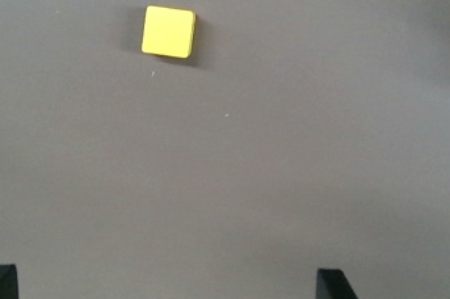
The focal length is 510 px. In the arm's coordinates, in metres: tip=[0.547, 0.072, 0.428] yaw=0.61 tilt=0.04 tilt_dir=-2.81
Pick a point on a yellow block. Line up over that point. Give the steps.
Yellow block: pixel (168, 28)
Going straight down, the gripper lands at: (207, 108)
Offset right in the image ≈ -0.038 m
Offset up in the image ≈ 0.092 m
Image right, in the arm's axes = (cos(yaw), sin(yaw)) = (cos(0.61), sin(0.61)) = (0.820, 0.573)
Image up, in the arm's axes = (-sin(yaw), cos(yaw)) = (-0.573, 0.820)
Move = offset right * image right + offset up * image up = -0.038 * (0.820, 0.573) + 0.092 * (-0.573, 0.820) = (-0.084, 0.054) m
Target = tip + move = (0.547, 0.072) + (-0.084, 0.054) = (0.463, 0.126) m
Distance to move = sqrt((-0.084)^2 + 0.054^2) = 0.100 m
Lined up already (within 0.02 m)? 0.100 >= 0.02, so no
